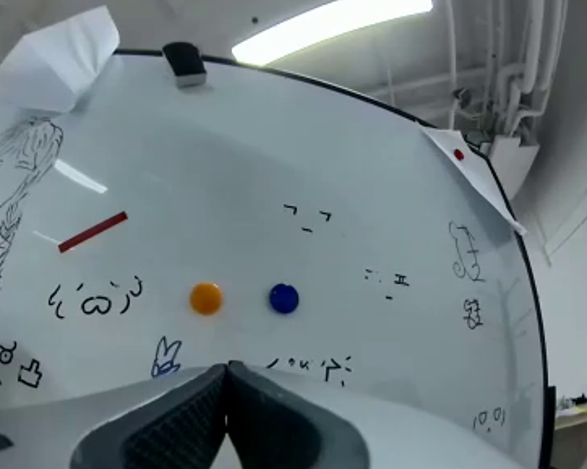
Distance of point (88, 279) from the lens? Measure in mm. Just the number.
176

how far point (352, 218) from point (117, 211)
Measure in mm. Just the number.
283

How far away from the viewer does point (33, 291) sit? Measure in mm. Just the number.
147

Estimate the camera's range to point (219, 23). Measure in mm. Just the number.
1741

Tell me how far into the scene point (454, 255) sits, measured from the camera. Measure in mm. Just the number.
371

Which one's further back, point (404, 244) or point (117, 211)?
point (404, 244)

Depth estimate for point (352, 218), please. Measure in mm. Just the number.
324

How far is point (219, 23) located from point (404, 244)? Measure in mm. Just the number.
2480

